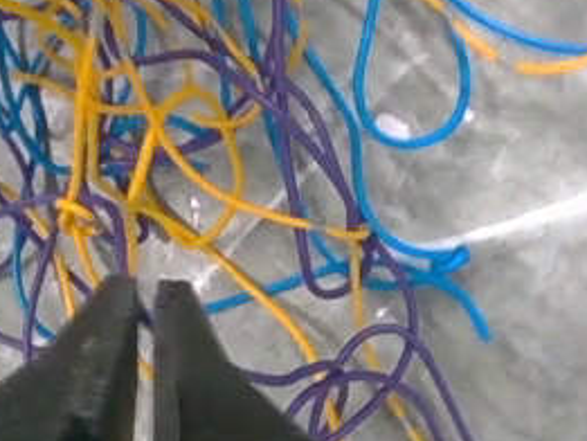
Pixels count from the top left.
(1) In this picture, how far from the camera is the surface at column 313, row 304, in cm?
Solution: The depth is 21.1 cm.
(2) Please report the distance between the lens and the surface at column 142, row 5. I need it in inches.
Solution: Looks like 8.5 in.
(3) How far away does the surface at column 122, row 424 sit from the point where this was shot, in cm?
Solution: Approximately 8.8 cm.
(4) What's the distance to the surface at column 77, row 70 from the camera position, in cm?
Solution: About 21.3 cm.
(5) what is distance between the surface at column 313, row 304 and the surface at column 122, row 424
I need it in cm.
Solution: Roughly 12.4 cm.
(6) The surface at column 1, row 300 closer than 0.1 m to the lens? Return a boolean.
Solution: false
